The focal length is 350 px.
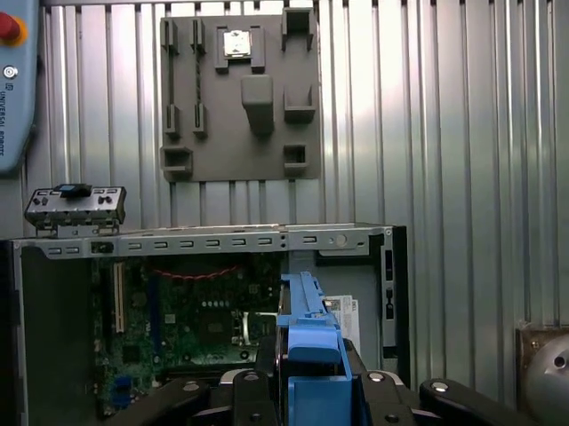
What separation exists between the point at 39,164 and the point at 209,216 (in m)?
0.24

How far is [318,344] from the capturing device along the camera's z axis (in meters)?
0.12

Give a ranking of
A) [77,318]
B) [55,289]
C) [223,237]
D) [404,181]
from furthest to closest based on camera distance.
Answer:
[404,181] > [77,318] > [55,289] > [223,237]

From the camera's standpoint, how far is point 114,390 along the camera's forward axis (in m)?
0.45

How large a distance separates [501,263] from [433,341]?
143mm

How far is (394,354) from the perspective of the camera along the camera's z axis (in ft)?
1.00

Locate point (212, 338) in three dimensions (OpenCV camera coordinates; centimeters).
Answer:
(-9.3, 15.6, 45.1)

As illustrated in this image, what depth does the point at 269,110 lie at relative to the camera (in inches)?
13.92

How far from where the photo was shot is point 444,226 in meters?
0.48

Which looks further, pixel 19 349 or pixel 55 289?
pixel 55 289

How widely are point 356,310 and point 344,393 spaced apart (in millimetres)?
205

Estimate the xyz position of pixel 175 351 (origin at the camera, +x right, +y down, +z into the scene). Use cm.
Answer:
(-14.1, 17.3, 45.1)

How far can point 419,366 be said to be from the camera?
476 millimetres

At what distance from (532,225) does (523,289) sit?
8.9 centimetres

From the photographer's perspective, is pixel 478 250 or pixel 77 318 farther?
pixel 478 250

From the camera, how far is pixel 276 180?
47.0 centimetres

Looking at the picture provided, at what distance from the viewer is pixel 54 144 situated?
1.535 ft

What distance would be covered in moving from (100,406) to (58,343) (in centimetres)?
13.9

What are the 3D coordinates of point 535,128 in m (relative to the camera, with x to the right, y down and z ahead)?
(0.347, -0.124, 0.481)

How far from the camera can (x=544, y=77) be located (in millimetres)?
481

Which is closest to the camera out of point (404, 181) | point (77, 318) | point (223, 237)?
point (223, 237)

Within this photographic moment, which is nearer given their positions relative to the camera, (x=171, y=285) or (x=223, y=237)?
(x=223, y=237)

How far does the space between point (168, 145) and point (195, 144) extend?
0.03 metres
